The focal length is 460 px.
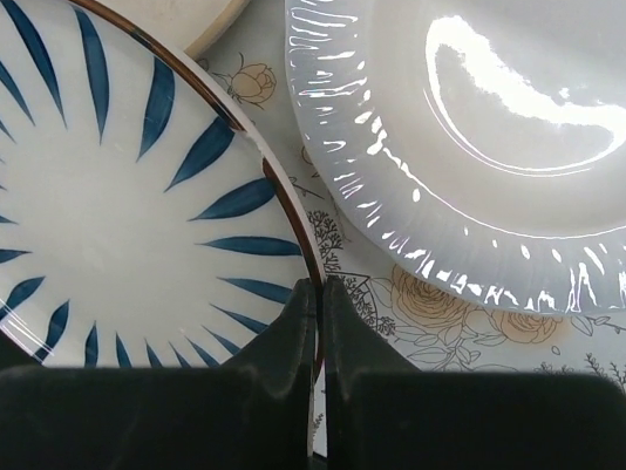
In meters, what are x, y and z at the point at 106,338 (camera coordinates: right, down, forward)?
(-0.098, 0.049, 0.221)

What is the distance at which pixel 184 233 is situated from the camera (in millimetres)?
170

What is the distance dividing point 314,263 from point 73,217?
4.33 inches

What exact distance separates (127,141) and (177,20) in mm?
58

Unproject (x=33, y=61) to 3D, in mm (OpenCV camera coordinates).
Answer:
(-90, -56, 149)

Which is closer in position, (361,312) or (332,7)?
(332,7)

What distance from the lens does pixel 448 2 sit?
0.162m

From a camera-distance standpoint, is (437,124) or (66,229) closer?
(437,124)

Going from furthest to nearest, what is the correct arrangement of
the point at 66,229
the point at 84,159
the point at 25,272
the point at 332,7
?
the point at 25,272 > the point at 66,229 > the point at 84,159 > the point at 332,7

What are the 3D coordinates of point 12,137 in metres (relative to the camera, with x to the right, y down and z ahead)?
(-0.113, -0.037, 0.175)

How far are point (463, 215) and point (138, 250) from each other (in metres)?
0.125

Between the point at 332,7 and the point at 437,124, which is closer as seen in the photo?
the point at 332,7

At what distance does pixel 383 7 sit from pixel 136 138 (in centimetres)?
9.4

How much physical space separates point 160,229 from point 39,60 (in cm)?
6.7

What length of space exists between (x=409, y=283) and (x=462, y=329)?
32mm

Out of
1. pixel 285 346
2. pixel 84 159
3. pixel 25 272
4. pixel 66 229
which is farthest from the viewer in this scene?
pixel 25 272

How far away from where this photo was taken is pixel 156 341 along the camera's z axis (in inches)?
8.28

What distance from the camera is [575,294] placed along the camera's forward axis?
0.504ft

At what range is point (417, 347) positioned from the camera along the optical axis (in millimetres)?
209

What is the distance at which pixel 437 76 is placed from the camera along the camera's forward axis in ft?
0.553

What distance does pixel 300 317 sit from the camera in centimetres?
10.7

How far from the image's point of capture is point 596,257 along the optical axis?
0.152m

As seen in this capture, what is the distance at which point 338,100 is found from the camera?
0.154m
